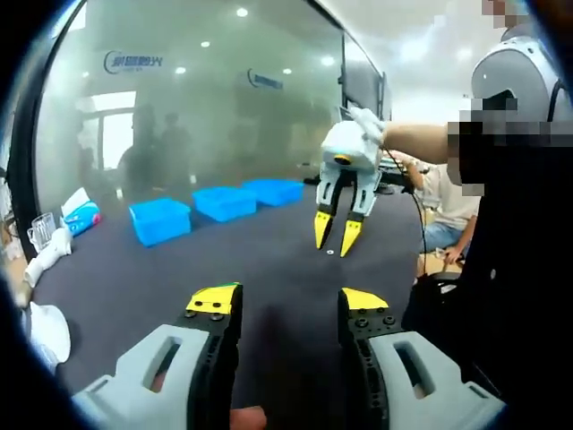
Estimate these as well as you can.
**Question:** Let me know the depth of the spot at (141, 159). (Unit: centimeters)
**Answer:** 46.3

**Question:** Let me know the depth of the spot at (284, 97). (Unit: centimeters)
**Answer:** 90.3

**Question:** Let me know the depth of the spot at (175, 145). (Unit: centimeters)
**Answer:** 55.5

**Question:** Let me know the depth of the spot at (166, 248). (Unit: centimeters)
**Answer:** 27.3

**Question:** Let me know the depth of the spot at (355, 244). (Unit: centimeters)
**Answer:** 31.1

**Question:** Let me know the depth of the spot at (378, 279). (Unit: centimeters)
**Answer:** 21.3

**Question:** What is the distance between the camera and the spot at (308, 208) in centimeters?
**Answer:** 52.0

